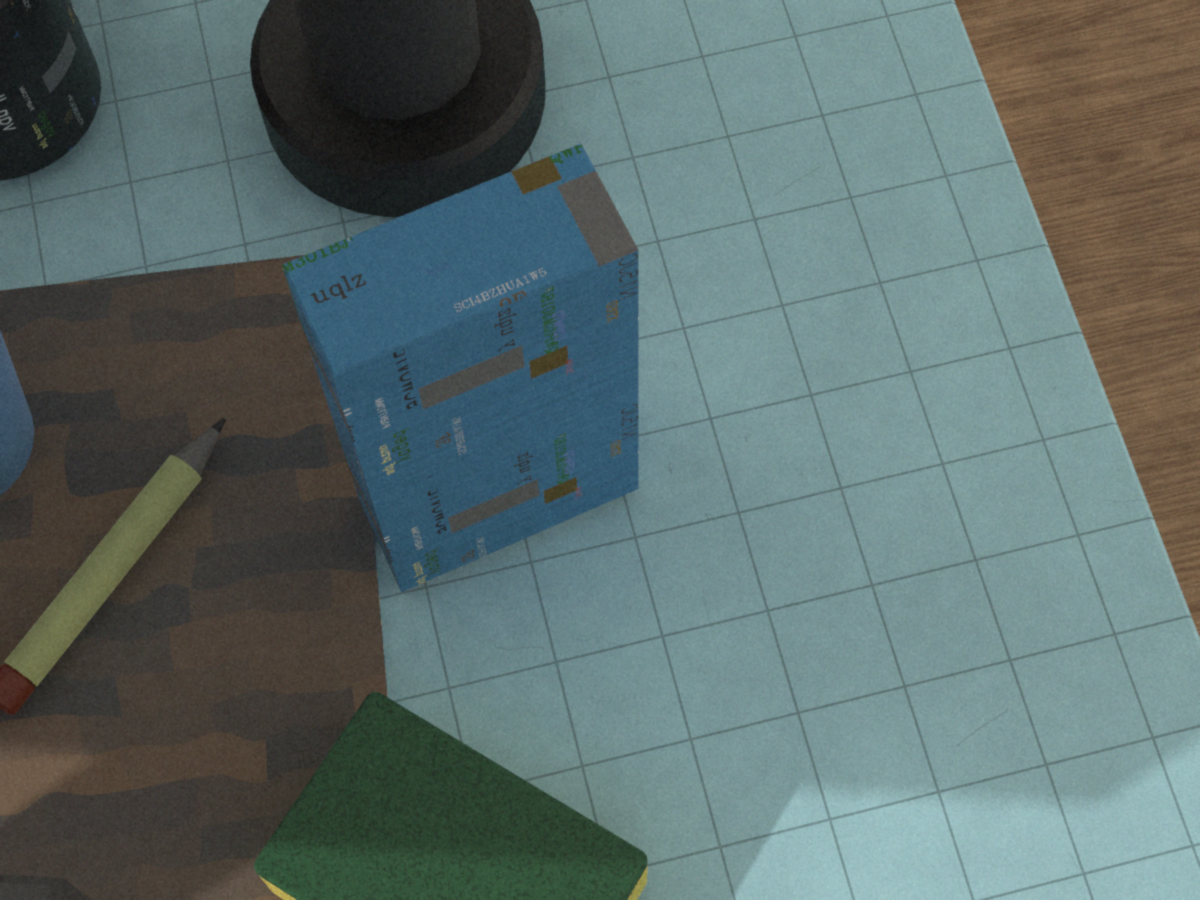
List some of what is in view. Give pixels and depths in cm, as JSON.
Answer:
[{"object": "marker", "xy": [103, 571], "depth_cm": 69.2}]

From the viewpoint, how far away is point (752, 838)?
66.7 centimetres

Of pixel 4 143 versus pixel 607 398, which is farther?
pixel 4 143

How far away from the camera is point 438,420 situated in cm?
59.4

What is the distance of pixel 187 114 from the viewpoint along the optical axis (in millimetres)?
781

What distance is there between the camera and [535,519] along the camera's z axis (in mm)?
696

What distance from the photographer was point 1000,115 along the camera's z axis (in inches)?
73.35

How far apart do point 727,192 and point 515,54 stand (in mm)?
94

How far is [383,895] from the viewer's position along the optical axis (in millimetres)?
627

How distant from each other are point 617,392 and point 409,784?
139 mm

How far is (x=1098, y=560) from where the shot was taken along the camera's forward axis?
2.307 feet

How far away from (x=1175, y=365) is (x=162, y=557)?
48.86 inches

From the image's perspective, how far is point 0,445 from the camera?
690mm

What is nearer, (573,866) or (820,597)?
(573,866)

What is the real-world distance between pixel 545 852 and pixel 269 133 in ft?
0.962

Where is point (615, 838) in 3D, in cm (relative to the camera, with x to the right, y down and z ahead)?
(0.5, 12.0, 63.3)

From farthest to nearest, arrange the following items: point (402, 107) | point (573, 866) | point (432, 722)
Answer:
1. point (402, 107)
2. point (432, 722)
3. point (573, 866)

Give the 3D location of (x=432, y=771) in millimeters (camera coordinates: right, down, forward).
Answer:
(-53, 101, 642)
